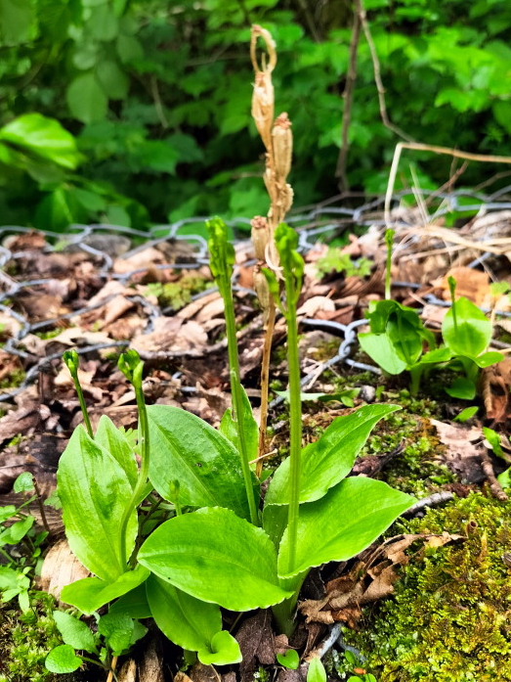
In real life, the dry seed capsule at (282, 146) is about 16 mm long.
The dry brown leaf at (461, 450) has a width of 13 mm.
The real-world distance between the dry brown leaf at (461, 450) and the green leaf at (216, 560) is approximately 99 mm.
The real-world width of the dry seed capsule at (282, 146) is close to 4 mm.
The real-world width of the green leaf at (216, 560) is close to 21 mm.
